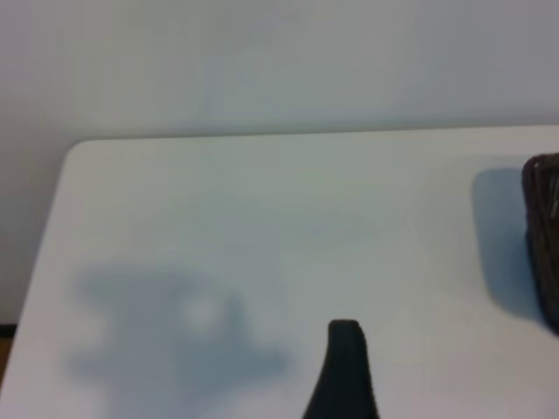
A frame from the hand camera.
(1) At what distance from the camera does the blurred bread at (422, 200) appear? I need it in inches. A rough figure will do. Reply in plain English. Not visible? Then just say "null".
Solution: null
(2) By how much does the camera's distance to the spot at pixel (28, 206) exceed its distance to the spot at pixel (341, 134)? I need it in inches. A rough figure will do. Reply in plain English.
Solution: Seen from the camera, the spot at pixel (28, 206) lies further off than the spot at pixel (341, 134) by about 5 in.
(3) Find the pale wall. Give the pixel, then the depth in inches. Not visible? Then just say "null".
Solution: (279, 61), 22 in
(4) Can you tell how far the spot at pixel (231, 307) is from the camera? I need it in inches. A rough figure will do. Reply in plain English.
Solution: The z-distance from the camera to the spot at pixel (231, 307) is 21 in.
